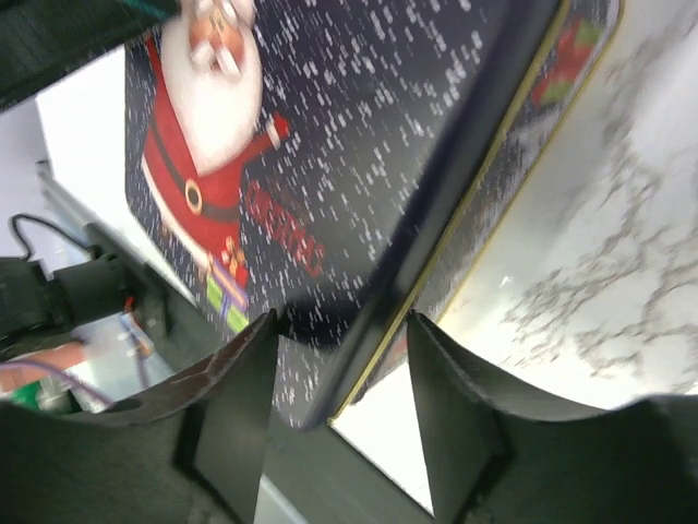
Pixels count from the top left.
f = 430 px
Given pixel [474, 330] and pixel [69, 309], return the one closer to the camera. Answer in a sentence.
Pixel [474, 330] is closest.
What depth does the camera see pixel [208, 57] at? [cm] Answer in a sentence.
The depth is 14.2 cm.
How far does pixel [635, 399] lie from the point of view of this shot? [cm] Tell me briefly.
Maybe 14.0 cm.
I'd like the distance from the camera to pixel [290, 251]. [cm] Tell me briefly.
Roughly 13.4 cm.
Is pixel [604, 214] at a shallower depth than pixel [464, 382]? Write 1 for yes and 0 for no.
0
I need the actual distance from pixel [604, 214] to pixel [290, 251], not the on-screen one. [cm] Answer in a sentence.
I'd say 9.8 cm.
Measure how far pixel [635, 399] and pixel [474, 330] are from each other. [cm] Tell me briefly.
Looks like 5.9 cm.
